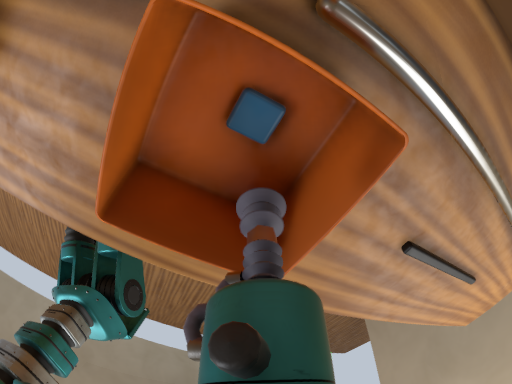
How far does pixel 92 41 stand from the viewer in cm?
17.1

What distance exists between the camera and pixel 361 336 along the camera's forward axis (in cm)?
265.3

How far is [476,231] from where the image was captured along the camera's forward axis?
0.34m

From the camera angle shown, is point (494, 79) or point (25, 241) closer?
point (494, 79)

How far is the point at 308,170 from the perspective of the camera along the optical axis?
0.773 ft

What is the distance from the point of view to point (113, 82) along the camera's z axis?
198 millimetres

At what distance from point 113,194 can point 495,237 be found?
0.65m

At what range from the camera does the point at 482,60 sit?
0.17 meters

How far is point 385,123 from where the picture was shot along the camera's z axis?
0.15 meters

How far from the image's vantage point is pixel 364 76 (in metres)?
0.20

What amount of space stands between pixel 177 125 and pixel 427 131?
0.26 m

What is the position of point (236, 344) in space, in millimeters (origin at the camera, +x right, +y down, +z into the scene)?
(-4, 31, 44)

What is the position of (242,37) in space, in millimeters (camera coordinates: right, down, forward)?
(-10, -120, 170)

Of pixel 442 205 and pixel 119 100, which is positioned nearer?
pixel 119 100

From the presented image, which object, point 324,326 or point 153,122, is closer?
point 324,326

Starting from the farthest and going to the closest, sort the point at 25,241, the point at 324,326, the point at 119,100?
the point at 25,241 > the point at 119,100 > the point at 324,326

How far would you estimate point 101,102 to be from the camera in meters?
0.21

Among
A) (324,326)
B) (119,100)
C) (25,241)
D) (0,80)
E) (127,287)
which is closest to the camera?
(324,326)

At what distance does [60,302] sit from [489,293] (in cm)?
127.0

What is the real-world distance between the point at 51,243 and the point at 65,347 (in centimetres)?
182.4

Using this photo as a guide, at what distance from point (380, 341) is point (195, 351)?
6.909ft

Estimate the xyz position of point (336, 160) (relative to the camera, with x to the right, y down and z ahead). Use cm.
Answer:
(6.5, -2.6, 19.6)

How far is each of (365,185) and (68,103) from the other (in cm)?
29.0
